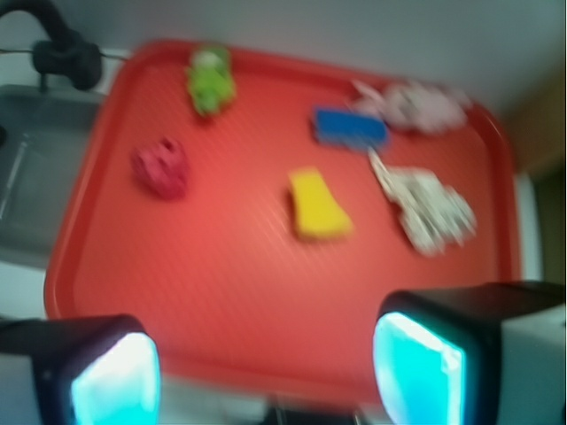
Input: how wide the green plush toy is?
[A] 6.3 inches [B] 1.7 inches [C] 3.2 inches
Output: B
Input: How far does the green plush toy lie from the point of view of this shot?
[A] 45.1 inches [B] 10.1 inches [C] 95.5 inches [D] 21.4 inches
Output: B
